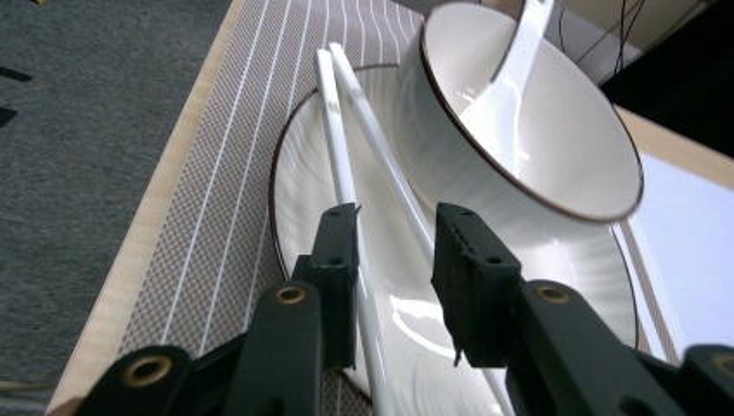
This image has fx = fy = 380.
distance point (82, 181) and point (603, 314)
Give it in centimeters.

The distance is about 90.1cm.

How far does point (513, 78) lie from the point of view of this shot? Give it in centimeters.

That's 18.1cm.

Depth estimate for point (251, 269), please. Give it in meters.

About 0.149m.

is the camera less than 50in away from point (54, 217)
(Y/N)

Y

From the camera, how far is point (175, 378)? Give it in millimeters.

Somewhere near 53mm.

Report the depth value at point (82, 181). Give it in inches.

The depth is 29.6in.

